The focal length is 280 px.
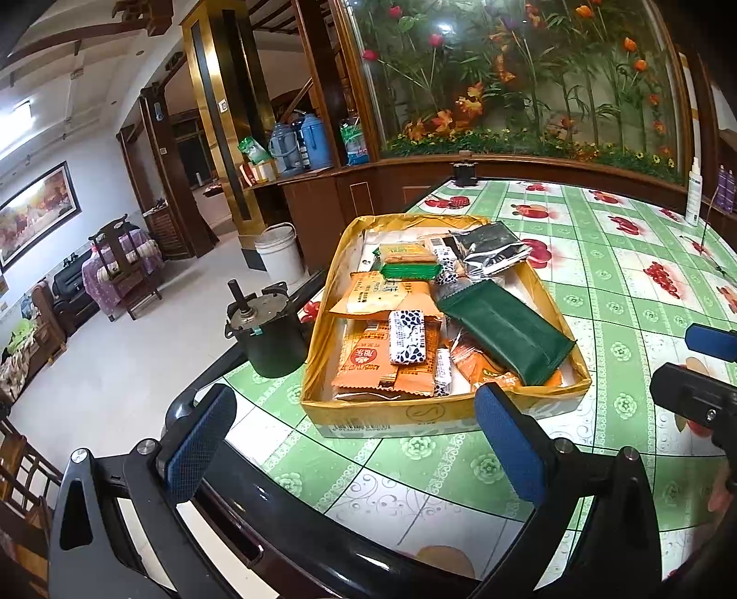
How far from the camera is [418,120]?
4.093 feet

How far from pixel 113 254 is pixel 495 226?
3.067 m

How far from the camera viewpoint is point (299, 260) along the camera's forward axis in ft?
6.678

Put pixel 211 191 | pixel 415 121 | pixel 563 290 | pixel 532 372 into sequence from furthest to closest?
pixel 211 191
pixel 415 121
pixel 563 290
pixel 532 372

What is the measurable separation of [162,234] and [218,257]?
1.361 m

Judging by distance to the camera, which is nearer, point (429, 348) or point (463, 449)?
point (463, 449)

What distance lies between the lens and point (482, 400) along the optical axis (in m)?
0.101

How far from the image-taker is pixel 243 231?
2.271 meters

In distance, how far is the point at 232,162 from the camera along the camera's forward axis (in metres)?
1.874

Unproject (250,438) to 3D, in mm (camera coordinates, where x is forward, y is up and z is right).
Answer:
(187, -103, -78)

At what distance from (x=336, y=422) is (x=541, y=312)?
0.191 metres

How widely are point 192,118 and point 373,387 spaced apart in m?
5.303

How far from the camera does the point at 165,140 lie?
8.441 feet

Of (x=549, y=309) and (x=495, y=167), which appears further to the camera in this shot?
(x=495, y=167)

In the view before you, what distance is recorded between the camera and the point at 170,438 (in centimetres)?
6.6

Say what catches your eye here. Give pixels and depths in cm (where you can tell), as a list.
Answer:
- table (621, 286)
- dark motor-like can (267, 336): 21.4 cm

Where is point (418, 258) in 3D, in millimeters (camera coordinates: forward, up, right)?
(232, 37, 53)

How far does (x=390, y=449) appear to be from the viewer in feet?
0.540
